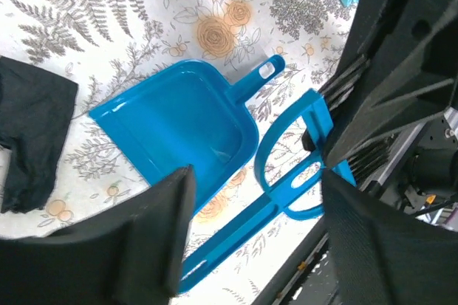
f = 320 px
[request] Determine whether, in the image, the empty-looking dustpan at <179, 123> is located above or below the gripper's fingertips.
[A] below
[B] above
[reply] B
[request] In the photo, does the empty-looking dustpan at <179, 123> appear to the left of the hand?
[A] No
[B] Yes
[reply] B
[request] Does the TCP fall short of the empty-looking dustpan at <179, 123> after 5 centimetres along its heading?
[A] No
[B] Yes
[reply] B
